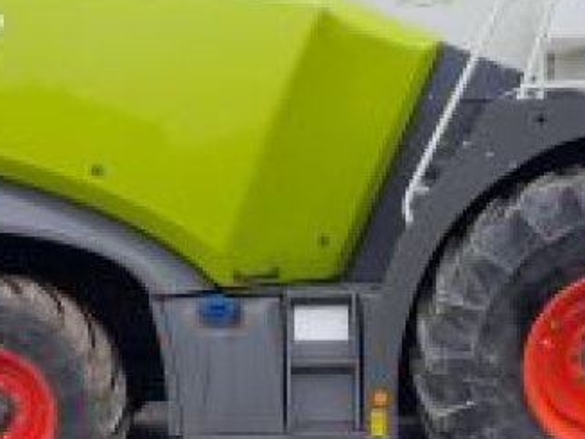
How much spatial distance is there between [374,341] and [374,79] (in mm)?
966

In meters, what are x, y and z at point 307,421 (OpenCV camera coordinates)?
(0.06, 0.74, 5.50)

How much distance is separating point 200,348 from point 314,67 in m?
1.11

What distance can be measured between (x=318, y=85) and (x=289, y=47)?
7.2 inches

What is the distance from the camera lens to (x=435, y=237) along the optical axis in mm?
5442

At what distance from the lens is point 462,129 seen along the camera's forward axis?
5.70 meters

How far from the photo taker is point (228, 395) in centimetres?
547

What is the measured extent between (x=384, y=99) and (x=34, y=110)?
129 centimetres

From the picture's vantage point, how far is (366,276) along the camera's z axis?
574 cm

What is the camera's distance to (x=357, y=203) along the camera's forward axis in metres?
5.63

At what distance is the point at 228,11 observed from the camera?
541 centimetres

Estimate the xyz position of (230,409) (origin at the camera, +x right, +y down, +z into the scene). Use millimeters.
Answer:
(-226, 693, 5469)

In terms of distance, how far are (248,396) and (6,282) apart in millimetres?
1006

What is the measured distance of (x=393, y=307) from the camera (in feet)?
17.9

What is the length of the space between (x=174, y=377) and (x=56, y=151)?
93 cm

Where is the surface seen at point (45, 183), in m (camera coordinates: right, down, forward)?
(-0.90, -0.13, 5.46)

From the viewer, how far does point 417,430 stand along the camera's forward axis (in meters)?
6.91

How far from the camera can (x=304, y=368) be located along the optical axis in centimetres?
552
